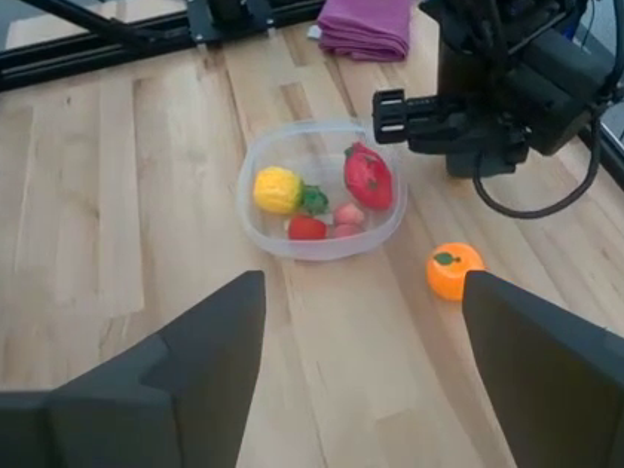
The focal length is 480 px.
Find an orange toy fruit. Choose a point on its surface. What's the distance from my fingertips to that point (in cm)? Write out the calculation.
Where the fingertips would meet: at (372, 285), depth ≈ 10.9 cm
Orange toy fruit: at (453, 259), depth ≈ 44.5 cm
Ahead = object depth − fingertip depth = 44.5 − 10.9 = 33.6 cm
Right of the fingertips ≈ 10.8 cm
Down from the fingertips ≈ 3.3 cm
Total distance = √(ahead² + right² + down²) = √(33.6² + 10.8² + 3.3²) = 35.4 cm
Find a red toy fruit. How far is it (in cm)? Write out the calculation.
Position in the image: (308, 229)
Opposite edges: (288, 228), (326, 228)
Span in pixels = 326 − 288 = 38 px
Actual span ≈ 3.9 cm
Distance = focal length × actual span ÷ span in pixels = 480 × 3.9 ÷ 38 = 49.3 cm
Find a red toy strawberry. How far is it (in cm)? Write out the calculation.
Position in the image: (367, 177)
Opposite edges: (365, 146), (370, 207)
Span in pixels = √((370 − 365)² + (207 − 146)²) = 61 px
Actual span ≈ 6.6 cm
Distance = focal length × actual span ÷ span in pixels = 480 × 6.6 ÷ 61 = 51.9 cm
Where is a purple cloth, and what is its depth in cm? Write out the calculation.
Position in the image: (364, 15)
Opposite edges: (318, 24), (409, 24)
Span in pixels = 409 − 318 = 91 px
Actual span ≈ 12.9 cm
Distance = focal length × actual span ÷ span in pixels = 480 × 12.9 ÷ 91 = 68.0 cm
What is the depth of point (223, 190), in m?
0.566
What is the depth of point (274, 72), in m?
0.686
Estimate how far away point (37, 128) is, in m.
0.651
